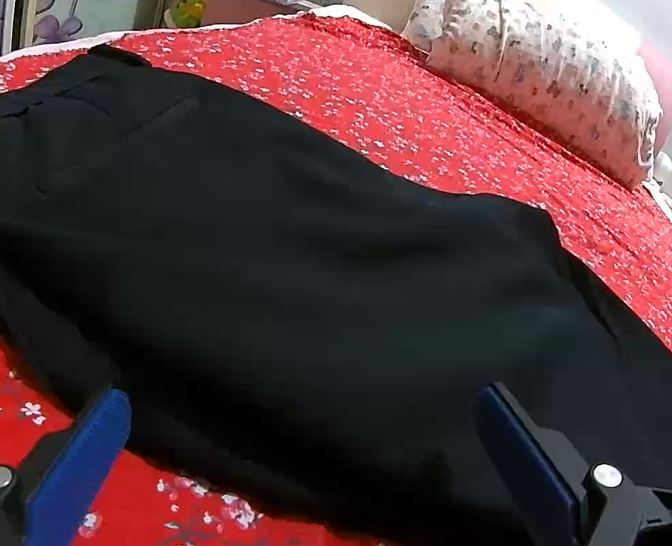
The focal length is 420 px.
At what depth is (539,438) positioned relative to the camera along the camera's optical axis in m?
0.083

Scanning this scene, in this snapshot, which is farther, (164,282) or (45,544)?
(164,282)

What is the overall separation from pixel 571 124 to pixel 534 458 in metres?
1.074

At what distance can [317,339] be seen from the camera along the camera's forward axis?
141mm

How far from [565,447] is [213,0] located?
1.713m

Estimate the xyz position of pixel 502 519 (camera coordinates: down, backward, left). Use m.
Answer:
(0.083, -0.117, -0.058)

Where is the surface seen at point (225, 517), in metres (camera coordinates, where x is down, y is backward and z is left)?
(0.067, -0.098, 0.029)

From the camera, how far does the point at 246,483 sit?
107 millimetres

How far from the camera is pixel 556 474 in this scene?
71 millimetres

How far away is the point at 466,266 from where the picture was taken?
0.220 metres

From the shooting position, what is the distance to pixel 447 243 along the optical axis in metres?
0.224

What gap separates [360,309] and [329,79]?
45.4 centimetres

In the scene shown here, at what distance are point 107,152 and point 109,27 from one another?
5.883ft

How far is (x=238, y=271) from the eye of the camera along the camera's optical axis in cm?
14.8

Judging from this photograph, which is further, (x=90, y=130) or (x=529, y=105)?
(x=529, y=105)

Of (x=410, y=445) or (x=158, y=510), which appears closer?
(x=158, y=510)

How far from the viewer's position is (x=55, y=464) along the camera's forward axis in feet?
0.206

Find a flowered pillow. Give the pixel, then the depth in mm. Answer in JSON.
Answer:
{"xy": [530, 66], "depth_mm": 859}
